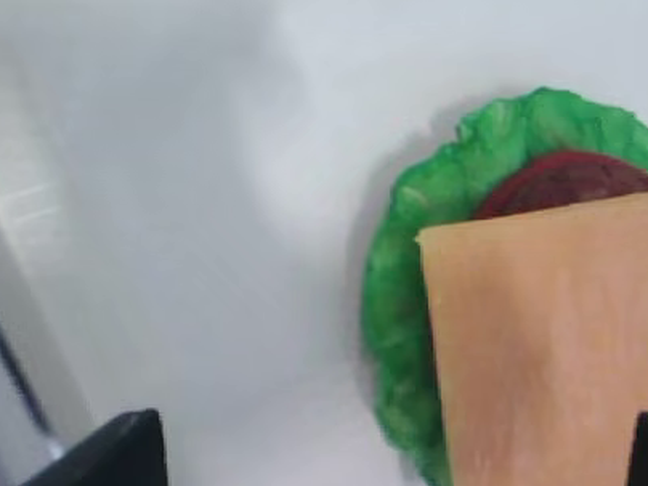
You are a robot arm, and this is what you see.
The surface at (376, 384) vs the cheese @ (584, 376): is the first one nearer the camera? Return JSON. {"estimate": false}
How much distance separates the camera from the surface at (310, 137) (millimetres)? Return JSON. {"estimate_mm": 203}
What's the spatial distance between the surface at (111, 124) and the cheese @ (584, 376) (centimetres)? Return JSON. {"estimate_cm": 12.4}
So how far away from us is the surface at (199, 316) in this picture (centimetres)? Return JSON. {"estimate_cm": 19.9}
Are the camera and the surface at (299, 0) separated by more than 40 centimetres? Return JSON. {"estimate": false}
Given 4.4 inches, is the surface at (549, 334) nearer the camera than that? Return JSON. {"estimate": false}
